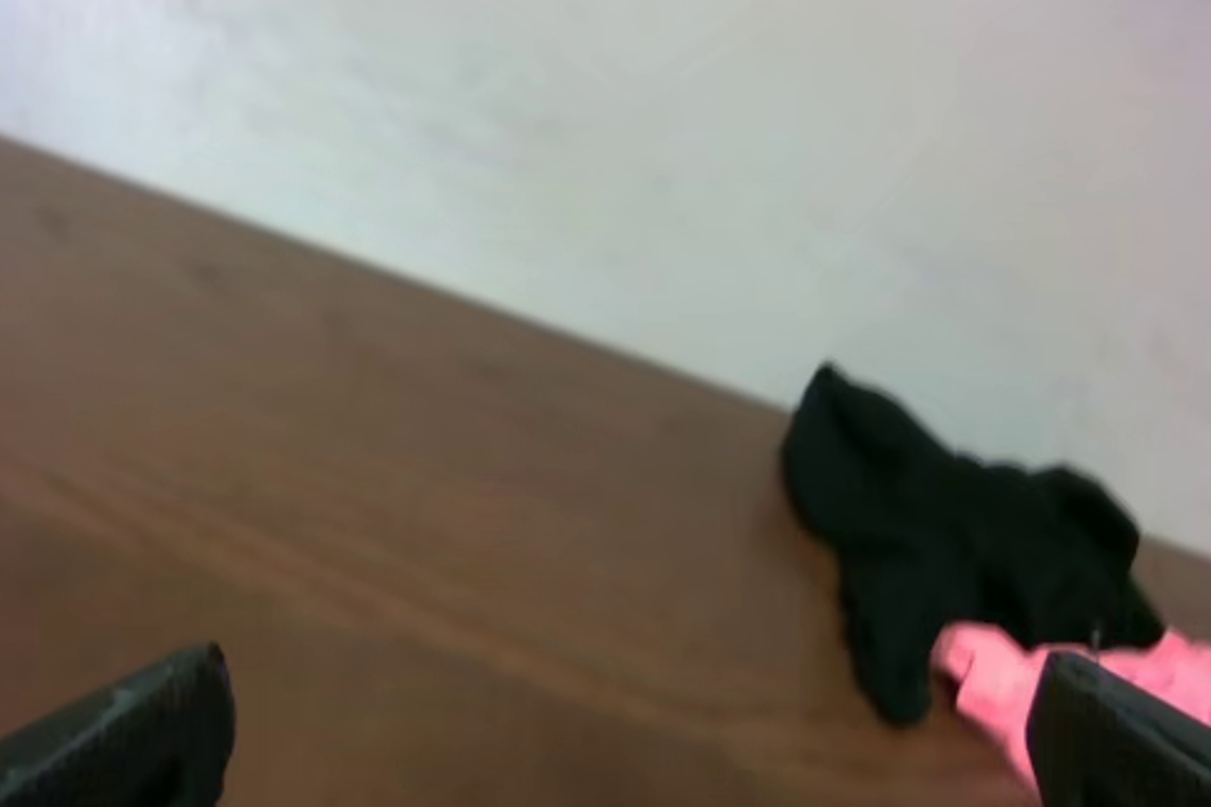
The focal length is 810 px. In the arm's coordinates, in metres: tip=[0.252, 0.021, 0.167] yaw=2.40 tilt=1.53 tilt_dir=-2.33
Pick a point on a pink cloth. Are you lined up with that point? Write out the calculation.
Pink cloth: pixel (1194, 673)
Spot straight below the gripper: below the image
Offset right in the image ≈ 0.343 m
Offset up in the image ≈ 0.245 m
Image right, in the arm's axes = (cos(yaw), sin(yaw)) = (cos(2.40), sin(2.40)) = (-0.737, 0.675)
Image up, in the arm's axes = (-sin(yaw), cos(yaw)) = (-0.675, -0.737)
Move = offset right × image right + offset up × image up = 0.343 × (-0.737, 0.675) + 0.245 × (-0.675, -0.737) = (-0.418, 0.051) m
Target = tip + move = (0.252, 0.021) + (-0.418, 0.051) = (-0.166, 0.072) m
Length of the move = √((-0.418)² + 0.051²) = 0.421 m
Lined up (within 0.02 m)? 0.421 ≥ 0.02, so no
